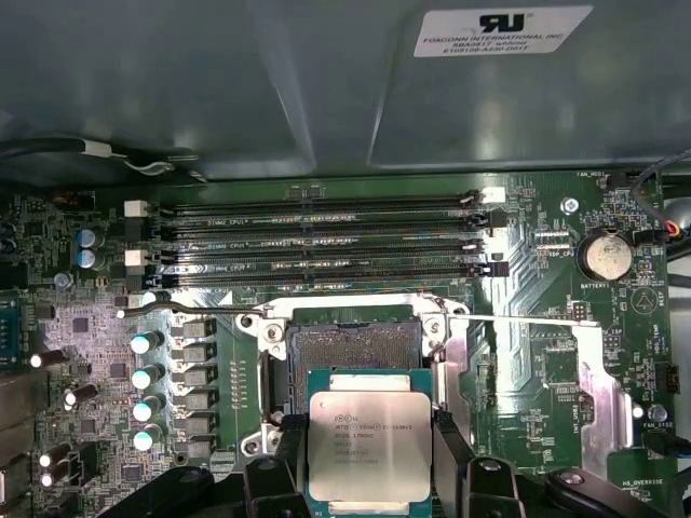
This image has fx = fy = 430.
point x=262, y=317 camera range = 18.7 centimeters
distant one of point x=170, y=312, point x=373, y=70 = point x=170, y=312
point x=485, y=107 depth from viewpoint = 12.1 centimeters
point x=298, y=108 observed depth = 11.9 centimeters
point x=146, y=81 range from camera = 10.1 centimeters
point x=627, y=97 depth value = 11.8 centimeters
